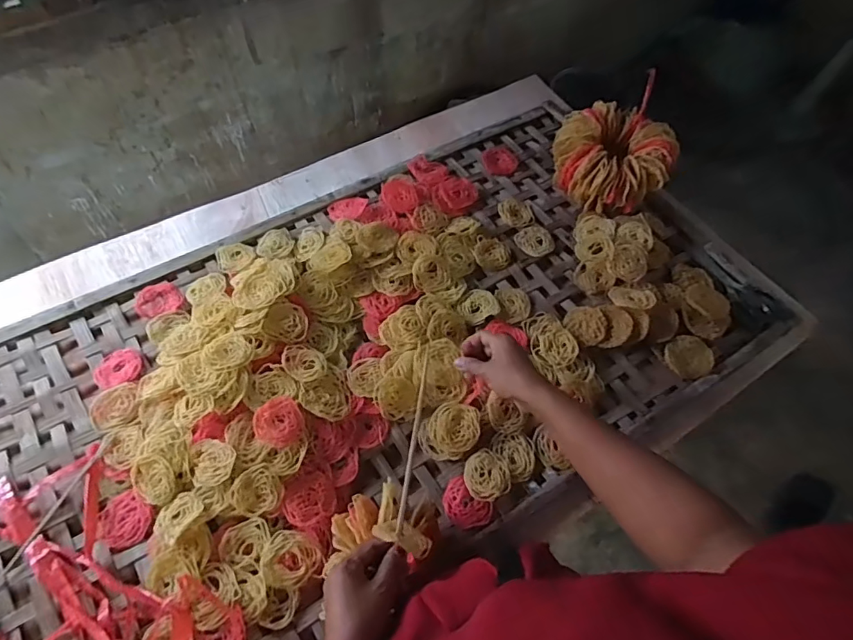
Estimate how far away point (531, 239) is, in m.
0.88
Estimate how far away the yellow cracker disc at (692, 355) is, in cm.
76.8
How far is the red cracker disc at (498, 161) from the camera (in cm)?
98.4
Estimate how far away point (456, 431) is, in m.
0.70
